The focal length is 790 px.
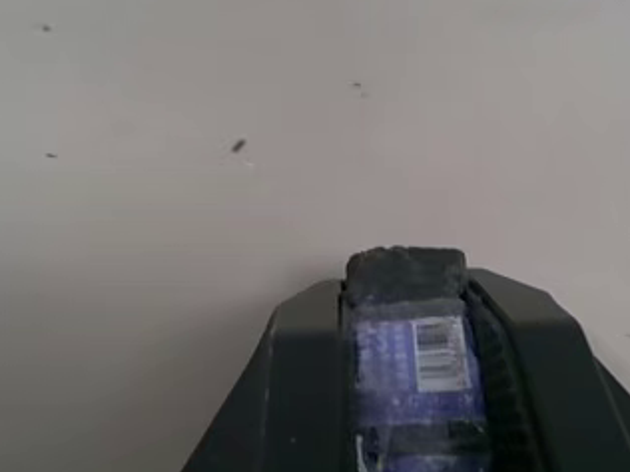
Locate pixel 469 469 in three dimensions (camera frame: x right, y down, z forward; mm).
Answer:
(14, 21, 69)

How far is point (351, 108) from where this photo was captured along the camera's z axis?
0.148 meters

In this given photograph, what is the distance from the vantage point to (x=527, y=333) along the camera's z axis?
74mm

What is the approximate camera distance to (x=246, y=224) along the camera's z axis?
0.417 ft

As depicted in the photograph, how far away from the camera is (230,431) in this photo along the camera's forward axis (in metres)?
0.066

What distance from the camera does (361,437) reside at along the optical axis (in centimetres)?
7.3

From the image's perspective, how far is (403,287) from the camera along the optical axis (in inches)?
3.58

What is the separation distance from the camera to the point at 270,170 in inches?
5.37

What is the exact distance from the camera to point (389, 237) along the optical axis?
12.4cm

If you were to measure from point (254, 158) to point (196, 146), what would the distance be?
0.011 metres

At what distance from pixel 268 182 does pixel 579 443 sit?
83 mm

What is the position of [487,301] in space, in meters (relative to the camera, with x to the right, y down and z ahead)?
(0.019, 0.007, 0.086)

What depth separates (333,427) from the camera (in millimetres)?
64

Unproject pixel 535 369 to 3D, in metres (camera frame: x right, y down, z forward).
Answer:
(0.020, 0.012, 0.069)
